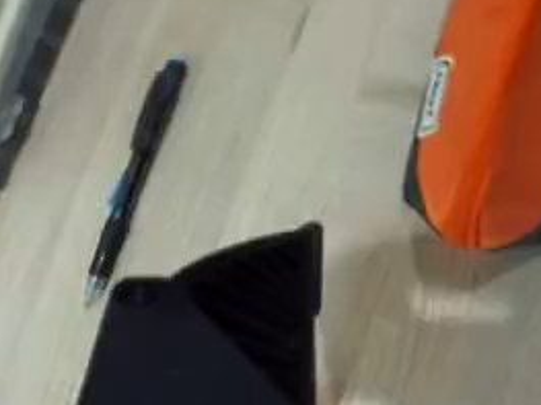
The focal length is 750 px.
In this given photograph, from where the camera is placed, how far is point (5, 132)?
0.430m

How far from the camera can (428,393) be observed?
1.193 feet

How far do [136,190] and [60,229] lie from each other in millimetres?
52

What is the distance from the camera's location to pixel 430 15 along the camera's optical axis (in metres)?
0.393

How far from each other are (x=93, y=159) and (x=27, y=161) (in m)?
0.043

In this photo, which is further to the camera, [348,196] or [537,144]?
[348,196]

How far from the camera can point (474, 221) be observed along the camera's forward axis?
0.312 metres

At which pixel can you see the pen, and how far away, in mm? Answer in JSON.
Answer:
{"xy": [138, 173], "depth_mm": 424}

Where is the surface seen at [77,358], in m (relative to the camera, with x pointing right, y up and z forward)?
(-0.106, -0.086, 0.421)

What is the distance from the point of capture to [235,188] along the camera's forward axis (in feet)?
1.344

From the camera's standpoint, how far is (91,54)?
0.449 metres

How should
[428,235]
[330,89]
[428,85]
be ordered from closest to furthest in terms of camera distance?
[428,85], [428,235], [330,89]

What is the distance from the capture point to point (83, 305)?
425mm

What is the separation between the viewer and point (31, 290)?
0.436 metres

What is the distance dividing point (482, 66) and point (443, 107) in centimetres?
3.3

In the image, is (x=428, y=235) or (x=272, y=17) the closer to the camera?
(x=428, y=235)

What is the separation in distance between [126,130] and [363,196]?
143mm

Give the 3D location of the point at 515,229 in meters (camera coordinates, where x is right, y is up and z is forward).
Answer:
(0.107, -0.012, 0.322)
